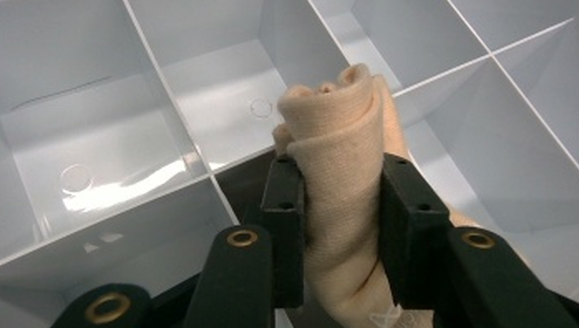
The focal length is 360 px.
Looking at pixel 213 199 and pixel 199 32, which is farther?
pixel 199 32

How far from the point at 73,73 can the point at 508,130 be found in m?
0.185

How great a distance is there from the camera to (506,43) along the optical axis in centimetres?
19.3

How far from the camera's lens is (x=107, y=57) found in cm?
15.2

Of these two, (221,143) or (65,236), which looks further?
(221,143)

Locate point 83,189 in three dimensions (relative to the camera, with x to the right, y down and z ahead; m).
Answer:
(-0.083, 0.010, 0.148)

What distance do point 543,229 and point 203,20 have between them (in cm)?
17.6

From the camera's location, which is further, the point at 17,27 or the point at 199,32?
the point at 199,32

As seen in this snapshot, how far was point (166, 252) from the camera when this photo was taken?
14.5cm

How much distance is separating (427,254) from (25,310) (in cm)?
11.0

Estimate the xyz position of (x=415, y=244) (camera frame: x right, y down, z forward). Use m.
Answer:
(0.025, 0.016, 0.071)

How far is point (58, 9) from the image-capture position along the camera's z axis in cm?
12.4

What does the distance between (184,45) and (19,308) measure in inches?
4.72

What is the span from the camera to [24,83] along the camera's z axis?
0.145 meters

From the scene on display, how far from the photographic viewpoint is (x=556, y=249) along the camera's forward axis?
0.127 meters

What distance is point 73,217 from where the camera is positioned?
144 mm

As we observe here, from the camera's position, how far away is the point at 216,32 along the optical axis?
6.78 inches
